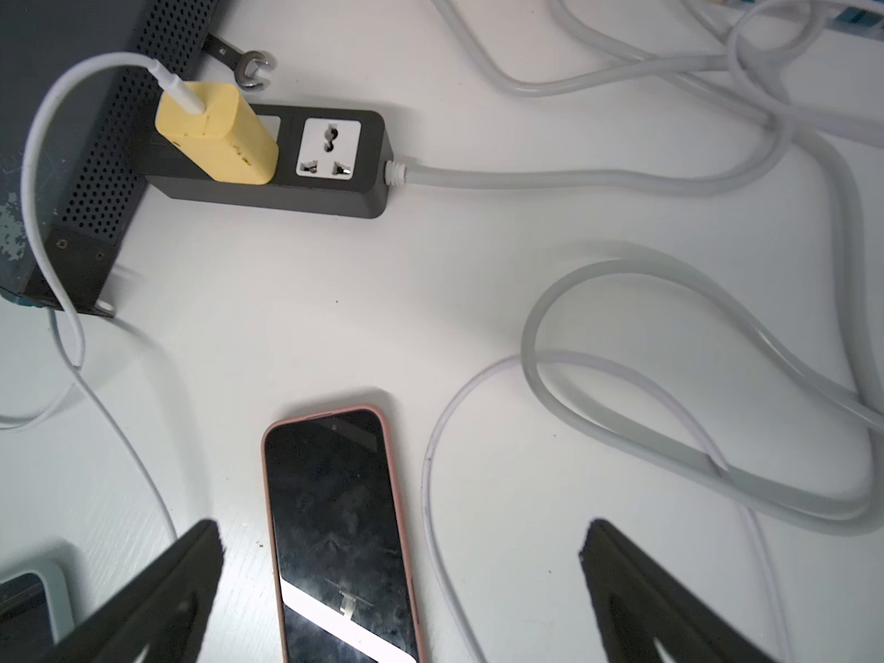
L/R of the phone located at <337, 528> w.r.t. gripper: left
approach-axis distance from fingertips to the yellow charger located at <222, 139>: 5.2 inches
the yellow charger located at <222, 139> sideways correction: 3.4 inches left
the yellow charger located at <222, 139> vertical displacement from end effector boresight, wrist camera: 3.3 inches up
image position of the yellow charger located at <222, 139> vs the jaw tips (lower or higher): higher
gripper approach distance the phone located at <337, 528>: 2.9 inches
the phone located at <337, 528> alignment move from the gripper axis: 1.4 inches left / 3.8 inches down
